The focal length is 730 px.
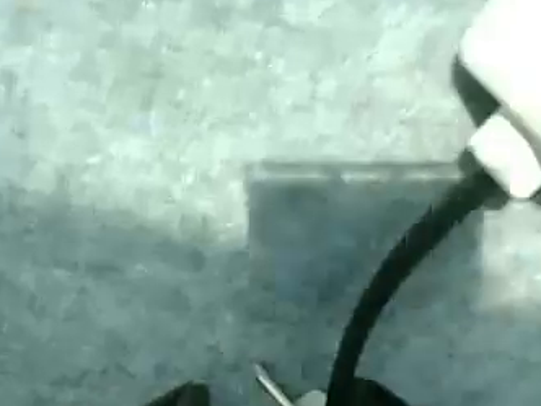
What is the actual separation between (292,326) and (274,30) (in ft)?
0.177

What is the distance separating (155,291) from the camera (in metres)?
0.136

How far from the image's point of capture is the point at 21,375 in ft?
0.461

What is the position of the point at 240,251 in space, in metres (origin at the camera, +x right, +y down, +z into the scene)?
(-0.006, 0.009, 0.135)

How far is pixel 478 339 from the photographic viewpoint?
140mm

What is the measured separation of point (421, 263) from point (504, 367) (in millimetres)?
28

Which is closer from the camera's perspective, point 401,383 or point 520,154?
point 520,154

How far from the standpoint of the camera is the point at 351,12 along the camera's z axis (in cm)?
12.4

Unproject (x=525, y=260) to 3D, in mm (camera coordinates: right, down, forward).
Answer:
(47, 11, 136)

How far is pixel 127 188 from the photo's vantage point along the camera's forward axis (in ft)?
0.430

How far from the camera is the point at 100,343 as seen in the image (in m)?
0.139

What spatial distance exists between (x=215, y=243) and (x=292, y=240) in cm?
1.4

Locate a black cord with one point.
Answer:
(356, 326)

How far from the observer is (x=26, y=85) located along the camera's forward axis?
0.126 m

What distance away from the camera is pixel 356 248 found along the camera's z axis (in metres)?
0.135

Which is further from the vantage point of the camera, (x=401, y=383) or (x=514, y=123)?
(x=401, y=383)
